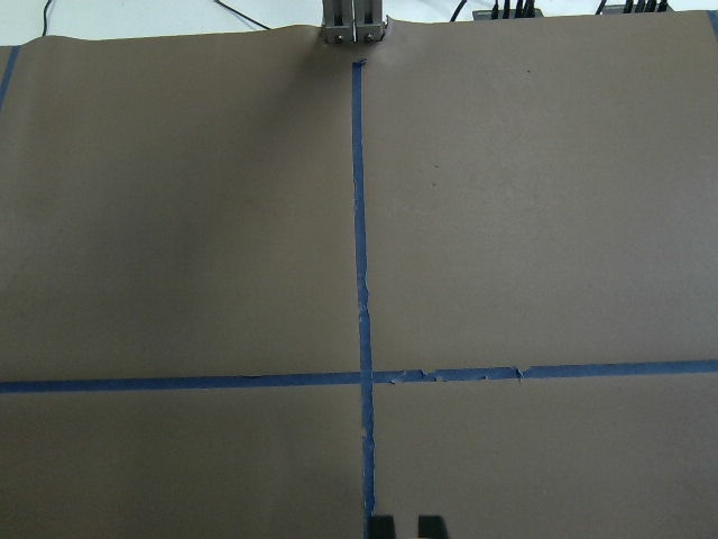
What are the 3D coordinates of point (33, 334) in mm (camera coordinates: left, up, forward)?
(294, -60, 465)

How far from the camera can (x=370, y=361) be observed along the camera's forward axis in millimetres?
443

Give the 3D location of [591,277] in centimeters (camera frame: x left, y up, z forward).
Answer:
(-20.7, -0.9, 46.3)

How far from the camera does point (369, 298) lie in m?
0.465

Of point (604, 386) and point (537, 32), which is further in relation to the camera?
point (537, 32)

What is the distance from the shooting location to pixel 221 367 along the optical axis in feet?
1.463

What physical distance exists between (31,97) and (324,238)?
37.8cm

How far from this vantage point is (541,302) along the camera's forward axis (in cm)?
45.6

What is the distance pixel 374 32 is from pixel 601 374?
1.365ft

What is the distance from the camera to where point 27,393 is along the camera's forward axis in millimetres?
444

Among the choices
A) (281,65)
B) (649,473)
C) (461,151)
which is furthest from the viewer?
(281,65)

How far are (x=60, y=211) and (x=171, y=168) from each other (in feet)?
0.379

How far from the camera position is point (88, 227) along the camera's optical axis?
19.92 inches

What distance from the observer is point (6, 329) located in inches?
18.42

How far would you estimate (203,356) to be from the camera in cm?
45.1

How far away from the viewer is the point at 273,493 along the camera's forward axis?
1.329 ft

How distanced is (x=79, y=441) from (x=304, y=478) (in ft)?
0.624

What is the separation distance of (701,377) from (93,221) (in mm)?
565

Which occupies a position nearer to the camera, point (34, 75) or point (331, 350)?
point (331, 350)

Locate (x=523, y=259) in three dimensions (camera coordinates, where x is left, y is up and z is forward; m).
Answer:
(-0.149, 0.007, 0.473)

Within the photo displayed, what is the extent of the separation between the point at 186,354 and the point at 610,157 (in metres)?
0.442

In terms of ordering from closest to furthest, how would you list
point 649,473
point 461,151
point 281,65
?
point 649,473, point 461,151, point 281,65

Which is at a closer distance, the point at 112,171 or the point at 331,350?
the point at 331,350
